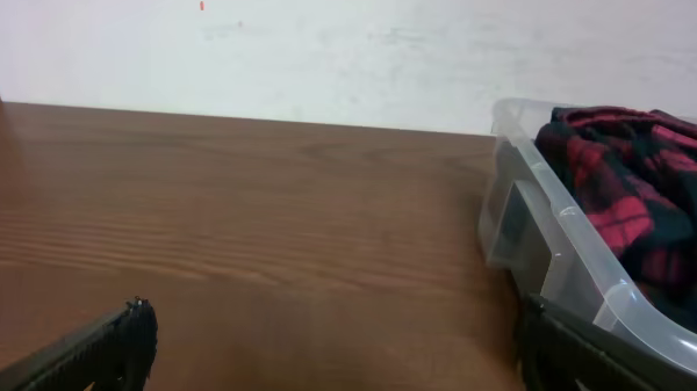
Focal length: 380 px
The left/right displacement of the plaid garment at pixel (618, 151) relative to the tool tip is 19.7 centimetres to the right.
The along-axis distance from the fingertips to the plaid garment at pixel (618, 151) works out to 16.7 centimetres.
